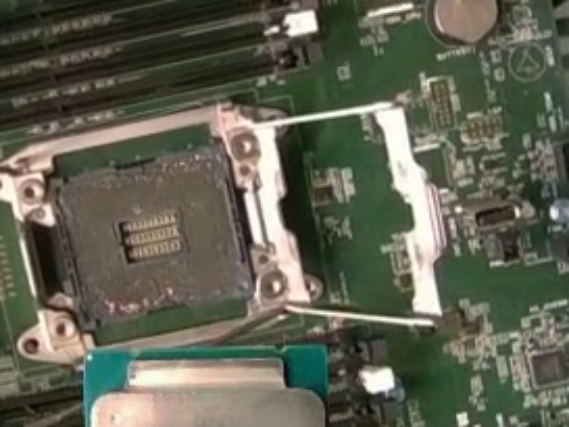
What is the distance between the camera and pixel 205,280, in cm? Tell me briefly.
From the lens, pixel 205,280 is about 27.2cm away.
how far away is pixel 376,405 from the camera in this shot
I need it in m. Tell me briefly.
Along the camera's viewing axis, pixel 376,405 is 0.271m out.
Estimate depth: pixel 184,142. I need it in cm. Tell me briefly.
From the viewpoint of this photo, pixel 184,142 is 26.7cm away.
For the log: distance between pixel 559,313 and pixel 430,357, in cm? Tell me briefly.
Pixel 430,357 lies at a distance from pixel 559,313 of about 4.6cm.
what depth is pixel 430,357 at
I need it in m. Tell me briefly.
Pixel 430,357 sits 0.289m from the camera.
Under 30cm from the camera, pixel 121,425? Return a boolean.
True
